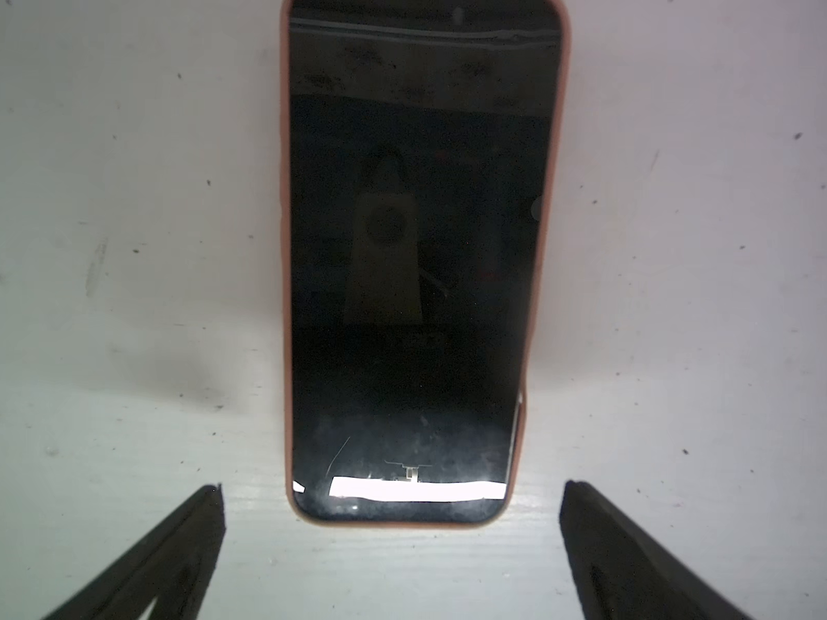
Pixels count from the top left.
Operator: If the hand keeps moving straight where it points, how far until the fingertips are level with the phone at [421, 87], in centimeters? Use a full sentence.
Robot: The forward distance from the fingertips along the gripper's pointing direction to the phone at [421, 87] is 4.4 centimeters.
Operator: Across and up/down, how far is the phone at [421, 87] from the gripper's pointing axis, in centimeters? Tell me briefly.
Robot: You'd move 0.8 centimeters right and 9.5 centimeters up.
